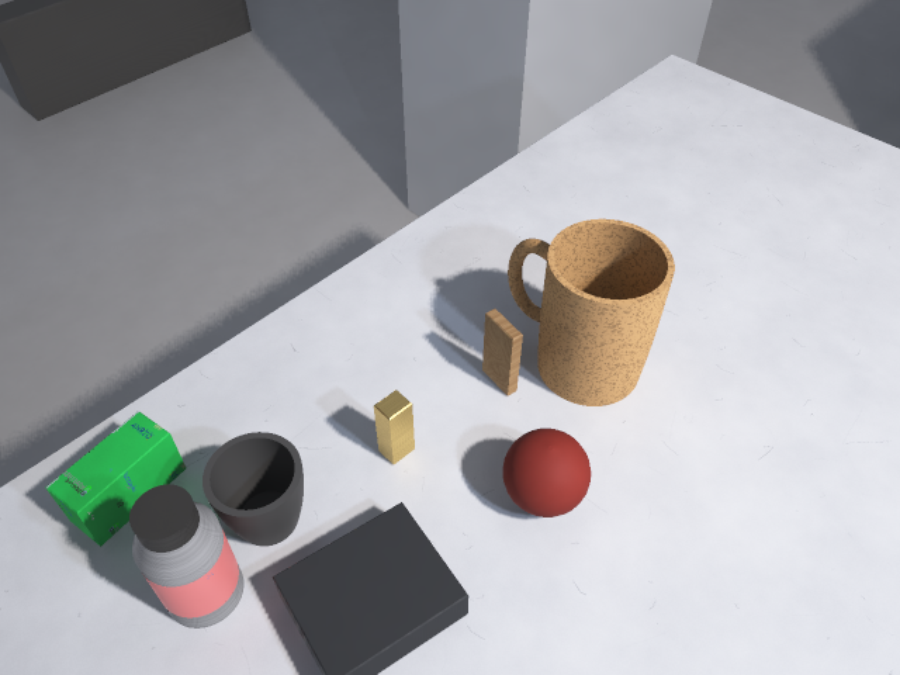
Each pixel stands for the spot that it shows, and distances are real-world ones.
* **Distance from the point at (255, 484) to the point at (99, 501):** 8.7 centimeters
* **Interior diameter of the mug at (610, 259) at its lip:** 6.9 centimeters
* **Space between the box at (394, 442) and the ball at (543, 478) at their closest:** 6.1 centimeters
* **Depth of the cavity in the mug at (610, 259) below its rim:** 9.9 centimeters
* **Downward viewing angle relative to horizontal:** 48 deg
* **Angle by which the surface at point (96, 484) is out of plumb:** 89 deg
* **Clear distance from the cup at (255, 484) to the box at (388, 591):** 2.3 centimeters
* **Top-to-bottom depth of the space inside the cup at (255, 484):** 4.7 centimeters
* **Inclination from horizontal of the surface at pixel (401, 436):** 90 deg
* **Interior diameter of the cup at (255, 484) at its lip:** 4.7 centimeters
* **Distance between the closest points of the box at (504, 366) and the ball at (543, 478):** 5.2 centimeters
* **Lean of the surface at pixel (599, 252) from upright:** 0 deg
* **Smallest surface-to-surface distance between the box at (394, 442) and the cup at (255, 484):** 5.3 centimeters
